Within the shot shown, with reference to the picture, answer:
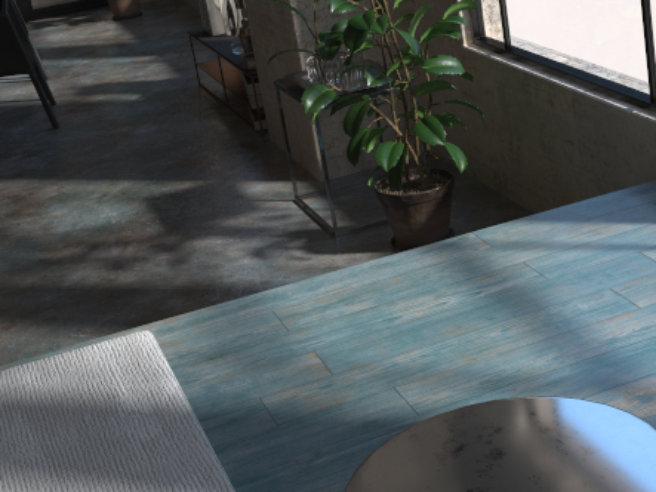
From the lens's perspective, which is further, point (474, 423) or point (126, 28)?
point (126, 28)

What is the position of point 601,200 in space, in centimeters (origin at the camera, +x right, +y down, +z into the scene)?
(85, -14, 403)

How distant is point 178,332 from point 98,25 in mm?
7982

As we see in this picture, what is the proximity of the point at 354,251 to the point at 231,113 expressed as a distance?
8.60ft

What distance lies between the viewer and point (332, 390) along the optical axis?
10.4 ft

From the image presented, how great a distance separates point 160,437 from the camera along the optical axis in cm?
309

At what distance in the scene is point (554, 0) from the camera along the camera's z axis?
188 inches

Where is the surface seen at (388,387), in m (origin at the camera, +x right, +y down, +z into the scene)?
(0.14, 0.33, 3.12)

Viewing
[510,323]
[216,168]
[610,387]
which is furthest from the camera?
[216,168]

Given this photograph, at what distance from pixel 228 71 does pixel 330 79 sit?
9.37ft

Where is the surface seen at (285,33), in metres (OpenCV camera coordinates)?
(-0.20, -0.99, 6.11)

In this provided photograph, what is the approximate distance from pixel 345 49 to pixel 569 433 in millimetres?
3818

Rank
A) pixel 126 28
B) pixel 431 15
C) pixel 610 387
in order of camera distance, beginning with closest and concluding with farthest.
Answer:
pixel 610 387 < pixel 431 15 < pixel 126 28

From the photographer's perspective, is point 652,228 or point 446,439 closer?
point 446,439

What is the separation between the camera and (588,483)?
171 cm

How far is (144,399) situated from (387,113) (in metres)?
3.15

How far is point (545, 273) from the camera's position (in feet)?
11.7

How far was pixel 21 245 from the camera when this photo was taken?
6.05 m

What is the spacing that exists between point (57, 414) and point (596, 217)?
1645 mm

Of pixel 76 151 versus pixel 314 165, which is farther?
pixel 76 151

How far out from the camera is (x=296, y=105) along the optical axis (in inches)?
246

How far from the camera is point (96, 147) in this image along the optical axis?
7443mm

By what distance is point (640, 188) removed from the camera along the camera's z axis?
4067 millimetres
